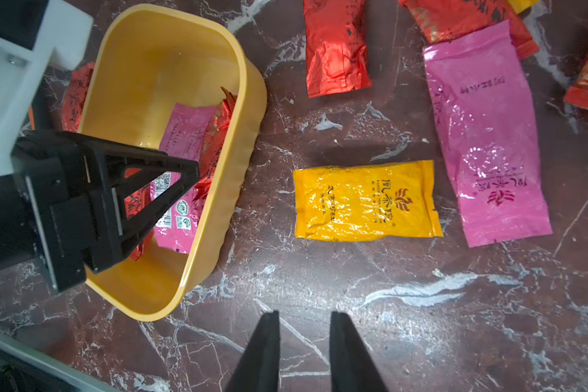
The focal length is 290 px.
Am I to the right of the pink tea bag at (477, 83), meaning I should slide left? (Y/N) N
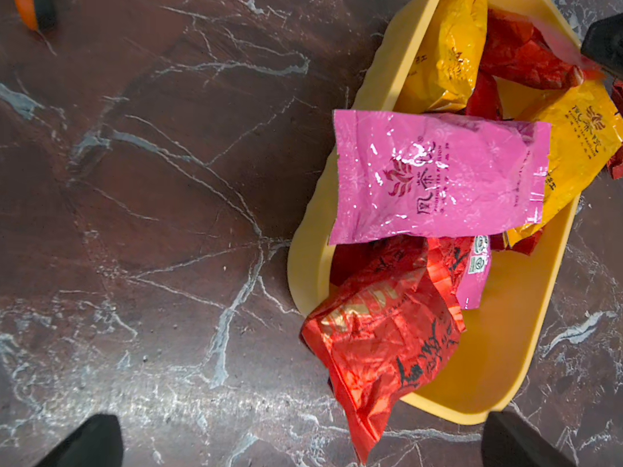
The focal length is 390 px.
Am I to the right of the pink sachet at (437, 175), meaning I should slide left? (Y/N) N
